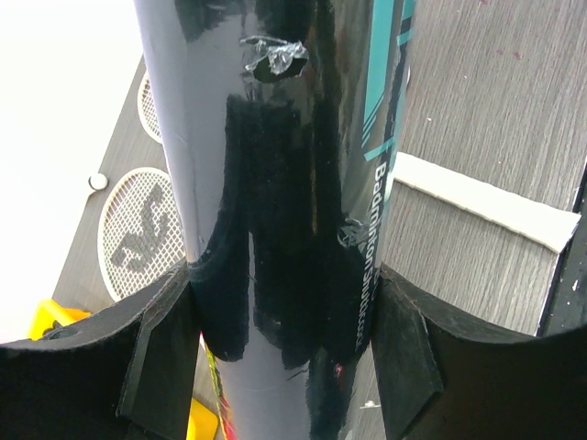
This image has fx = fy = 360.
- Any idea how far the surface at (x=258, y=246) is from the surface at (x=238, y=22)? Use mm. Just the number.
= 49
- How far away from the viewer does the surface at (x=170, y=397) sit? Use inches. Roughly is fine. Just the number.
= 4
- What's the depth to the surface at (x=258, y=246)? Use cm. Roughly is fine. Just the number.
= 9
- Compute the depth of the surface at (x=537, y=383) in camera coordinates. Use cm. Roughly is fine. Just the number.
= 5
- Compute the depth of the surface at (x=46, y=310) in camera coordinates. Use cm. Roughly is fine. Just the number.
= 53
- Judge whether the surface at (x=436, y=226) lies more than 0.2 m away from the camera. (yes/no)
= Yes.
